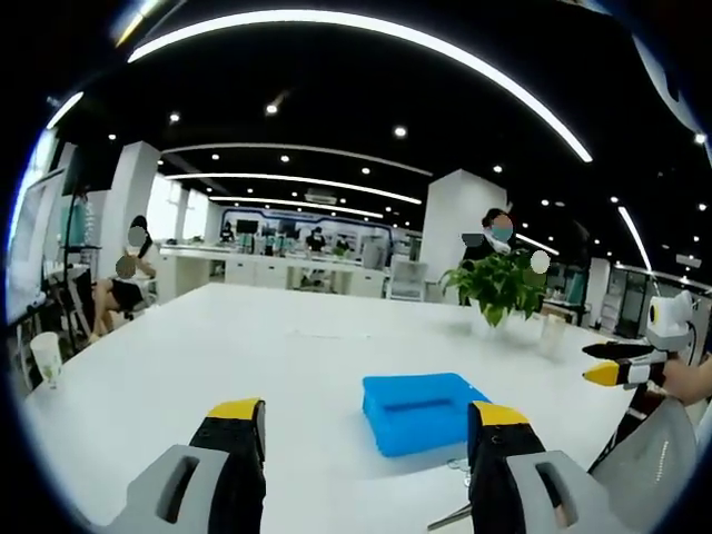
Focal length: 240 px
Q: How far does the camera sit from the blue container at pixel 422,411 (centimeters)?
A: Approx. 32.6 centimeters
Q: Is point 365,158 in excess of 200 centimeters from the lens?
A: Yes
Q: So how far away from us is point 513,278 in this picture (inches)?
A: Approx. 25.8 inches
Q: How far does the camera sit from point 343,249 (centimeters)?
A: Approx. 517.3 centimeters
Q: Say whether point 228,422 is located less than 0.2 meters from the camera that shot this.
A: Yes
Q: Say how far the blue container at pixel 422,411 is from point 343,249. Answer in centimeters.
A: Approx. 500.6 centimeters
